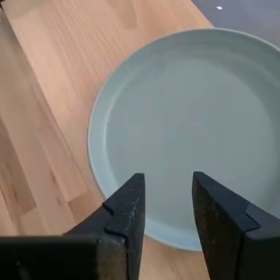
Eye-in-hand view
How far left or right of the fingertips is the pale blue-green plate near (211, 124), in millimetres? 47mm right
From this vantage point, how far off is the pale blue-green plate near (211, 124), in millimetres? 223mm
